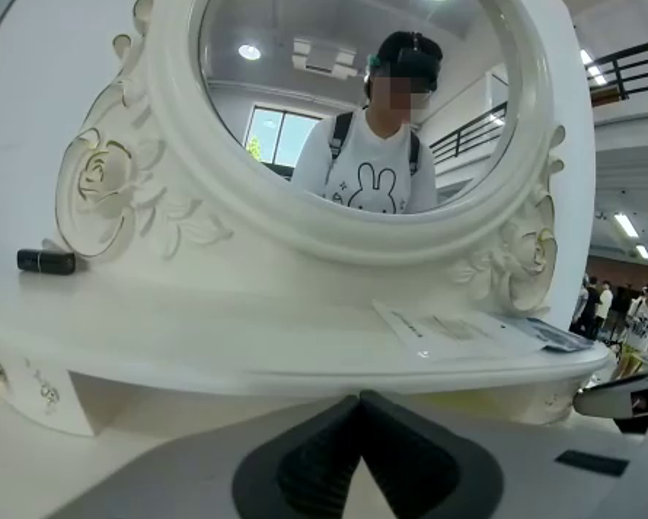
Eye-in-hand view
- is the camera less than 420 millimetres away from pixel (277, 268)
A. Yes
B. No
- A
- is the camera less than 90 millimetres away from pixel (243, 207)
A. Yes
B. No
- B
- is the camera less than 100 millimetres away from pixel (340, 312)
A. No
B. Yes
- A
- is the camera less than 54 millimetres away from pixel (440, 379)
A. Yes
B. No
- B
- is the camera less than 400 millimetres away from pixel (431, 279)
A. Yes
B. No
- A
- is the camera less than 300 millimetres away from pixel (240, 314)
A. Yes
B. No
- A
